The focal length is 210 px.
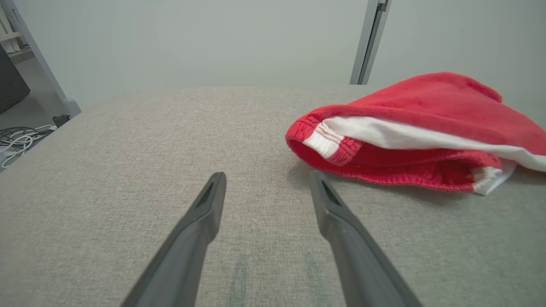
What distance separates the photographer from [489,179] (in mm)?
145

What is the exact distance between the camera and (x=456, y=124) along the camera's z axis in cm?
16.4

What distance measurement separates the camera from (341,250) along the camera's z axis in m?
0.07

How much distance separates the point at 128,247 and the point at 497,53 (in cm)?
107.4

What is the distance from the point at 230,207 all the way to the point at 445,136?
184mm

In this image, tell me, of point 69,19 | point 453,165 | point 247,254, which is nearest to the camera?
point 247,254

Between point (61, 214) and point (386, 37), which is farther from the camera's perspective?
point (386, 37)

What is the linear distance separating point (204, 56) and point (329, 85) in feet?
1.44

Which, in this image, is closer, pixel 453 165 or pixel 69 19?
pixel 453 165

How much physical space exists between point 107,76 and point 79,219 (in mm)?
699

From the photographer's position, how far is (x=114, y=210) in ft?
0.58

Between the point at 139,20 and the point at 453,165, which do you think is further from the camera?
the point at 139,20

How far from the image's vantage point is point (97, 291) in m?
0.13

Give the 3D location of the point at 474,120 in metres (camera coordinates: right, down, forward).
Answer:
(0.189, -0.039, 0.189)

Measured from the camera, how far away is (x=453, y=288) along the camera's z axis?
0.14m

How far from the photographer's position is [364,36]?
62.5 cm

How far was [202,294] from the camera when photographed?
0.13 meters

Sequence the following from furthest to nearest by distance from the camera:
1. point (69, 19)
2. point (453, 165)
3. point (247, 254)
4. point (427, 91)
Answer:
point (69, 19) > point (427, 91) > point (453, 165) > point (247, 254)

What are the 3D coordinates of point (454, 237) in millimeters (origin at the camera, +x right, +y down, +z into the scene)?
(142, 59, 158)

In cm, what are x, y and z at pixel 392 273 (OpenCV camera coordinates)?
(3.3, 3.1, 5.6)

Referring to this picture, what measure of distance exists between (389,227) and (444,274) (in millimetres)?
45

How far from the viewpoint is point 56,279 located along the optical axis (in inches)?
5.45

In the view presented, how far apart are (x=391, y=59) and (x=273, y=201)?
0.72 metres
